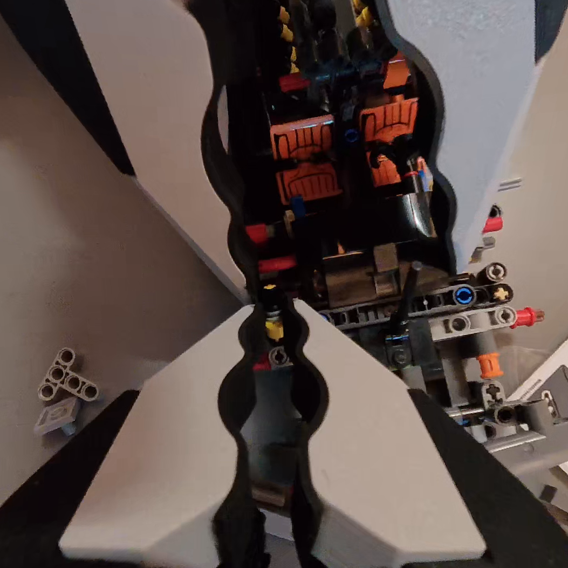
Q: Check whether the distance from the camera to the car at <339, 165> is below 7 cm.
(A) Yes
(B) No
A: (B) No
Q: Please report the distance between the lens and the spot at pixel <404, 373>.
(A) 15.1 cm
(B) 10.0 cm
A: (A) 15.1 cm
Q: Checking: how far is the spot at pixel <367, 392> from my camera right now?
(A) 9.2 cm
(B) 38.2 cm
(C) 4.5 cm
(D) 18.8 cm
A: (A) 9.2 cm
